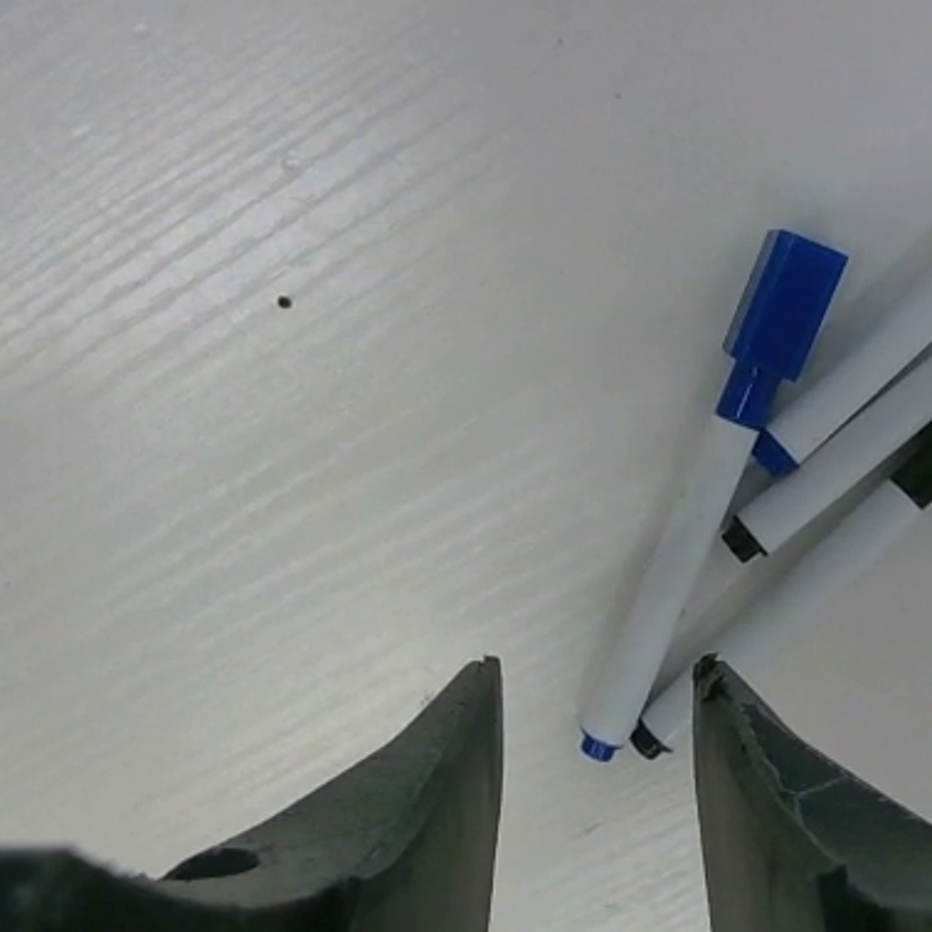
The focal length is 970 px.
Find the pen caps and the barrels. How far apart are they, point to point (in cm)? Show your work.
Pen caps: at (787, 299), depth ≈ 16.4 cm
Barrels: at (676, 575), depth ≈ 18.2 cm
Gap in the image plane ≈ 5.0 cm
Depth gap = 18.2 - 16.4 = 1.8 cm
Distance = √(gap in the image plane² + depth gap²) = √(5.0² + 1.8²) = 5.3 cm
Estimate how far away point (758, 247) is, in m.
0.171
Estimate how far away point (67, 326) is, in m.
0.166
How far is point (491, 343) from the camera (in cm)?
17.2
